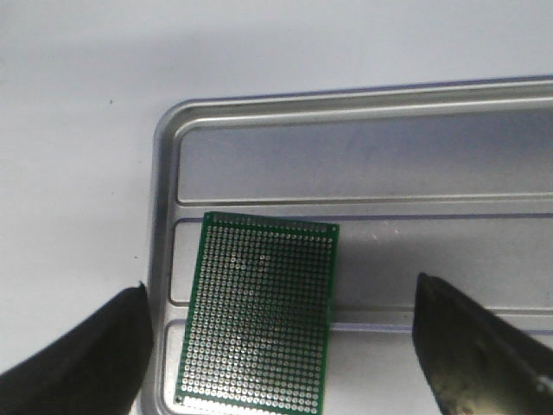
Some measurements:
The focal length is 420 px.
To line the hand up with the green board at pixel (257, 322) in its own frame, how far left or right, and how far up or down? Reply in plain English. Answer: Go 1.0 cm to the left and 4.0 cm down.
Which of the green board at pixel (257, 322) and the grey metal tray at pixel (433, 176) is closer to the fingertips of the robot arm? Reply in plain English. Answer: It would be the green board.
